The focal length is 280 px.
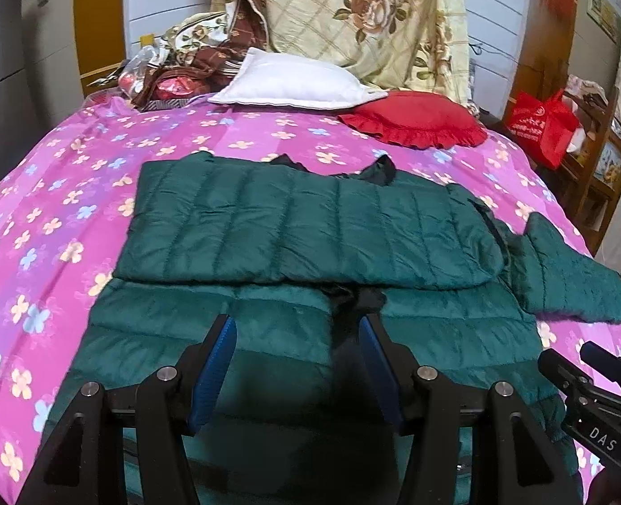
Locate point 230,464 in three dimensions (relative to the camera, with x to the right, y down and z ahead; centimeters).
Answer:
(-4.7, 12.9, 12.6)

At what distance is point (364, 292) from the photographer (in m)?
0.226

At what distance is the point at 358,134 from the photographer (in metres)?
0.541

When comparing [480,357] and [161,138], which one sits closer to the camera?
[480,357]

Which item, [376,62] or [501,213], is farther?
[376,62]

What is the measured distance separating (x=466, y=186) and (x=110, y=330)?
564mm

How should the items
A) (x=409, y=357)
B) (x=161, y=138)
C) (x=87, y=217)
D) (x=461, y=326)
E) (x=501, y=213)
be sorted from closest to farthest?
(x=409, y=357) < (x=461, y=326) < (x=87, y=217) < (x=501, y=213) < (x=161, y=138)

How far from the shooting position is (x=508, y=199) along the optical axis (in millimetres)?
420

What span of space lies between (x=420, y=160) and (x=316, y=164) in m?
0.215

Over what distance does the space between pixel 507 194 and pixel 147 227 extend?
573mm

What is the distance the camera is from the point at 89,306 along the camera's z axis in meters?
0.213

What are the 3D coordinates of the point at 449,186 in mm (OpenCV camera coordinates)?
(203, -94, 357)

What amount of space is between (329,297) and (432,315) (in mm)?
94

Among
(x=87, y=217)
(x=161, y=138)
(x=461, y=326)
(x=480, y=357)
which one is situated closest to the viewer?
(x=480, y=357)

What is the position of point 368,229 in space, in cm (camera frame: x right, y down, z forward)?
(5.5, -2.1, 25.4)

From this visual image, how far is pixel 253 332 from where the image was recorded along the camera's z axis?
0.642 ft

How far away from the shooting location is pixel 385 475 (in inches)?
5.04

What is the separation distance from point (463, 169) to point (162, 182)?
525 millimetres

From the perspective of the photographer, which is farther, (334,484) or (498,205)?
(498,205)

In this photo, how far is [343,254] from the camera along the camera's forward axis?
226mm

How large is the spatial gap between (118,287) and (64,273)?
0.403 ft

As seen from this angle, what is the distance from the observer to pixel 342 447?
0.142 m

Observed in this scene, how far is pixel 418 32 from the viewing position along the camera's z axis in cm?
67.4
